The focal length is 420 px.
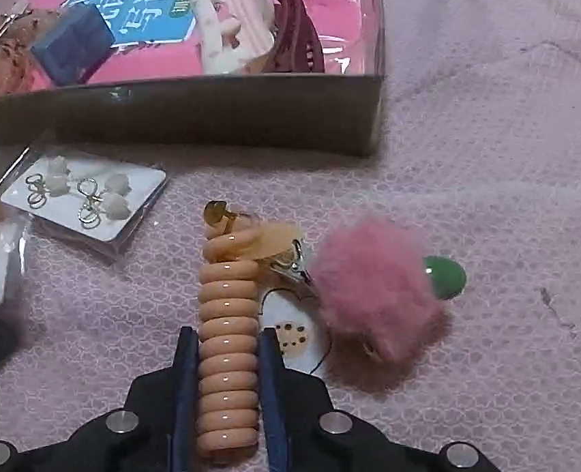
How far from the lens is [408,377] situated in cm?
11.0

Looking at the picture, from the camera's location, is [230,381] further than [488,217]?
No

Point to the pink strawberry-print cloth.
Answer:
(573, 172)

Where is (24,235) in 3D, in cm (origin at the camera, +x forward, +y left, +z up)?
(13.9, 10.3, 0.0)

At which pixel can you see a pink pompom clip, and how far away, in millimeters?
[375,295], 99 millimeters

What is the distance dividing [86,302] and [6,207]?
62mm

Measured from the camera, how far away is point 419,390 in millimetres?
107

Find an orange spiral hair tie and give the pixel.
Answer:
[228,336]

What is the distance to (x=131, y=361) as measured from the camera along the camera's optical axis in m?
0.118

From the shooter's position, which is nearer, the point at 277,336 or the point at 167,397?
the point at 167,397

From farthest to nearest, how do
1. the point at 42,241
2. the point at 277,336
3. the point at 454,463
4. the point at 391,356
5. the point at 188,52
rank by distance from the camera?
the point at 188,52 > the point at 42,241 > the point at 277,336 > the point at 391,356 > the point at 454,463

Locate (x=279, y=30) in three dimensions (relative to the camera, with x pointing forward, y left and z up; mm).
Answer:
(158, 2, 84)

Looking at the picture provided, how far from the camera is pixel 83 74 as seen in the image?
192 millimetres

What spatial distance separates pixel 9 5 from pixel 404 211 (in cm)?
36.4

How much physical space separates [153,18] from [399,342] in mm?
224

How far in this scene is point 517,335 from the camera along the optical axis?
111 millimetres

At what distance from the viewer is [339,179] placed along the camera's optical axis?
150 millimetres

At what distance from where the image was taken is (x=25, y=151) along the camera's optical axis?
157 millimetres

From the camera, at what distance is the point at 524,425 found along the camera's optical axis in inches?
3.83

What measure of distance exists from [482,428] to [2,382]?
15.3cm
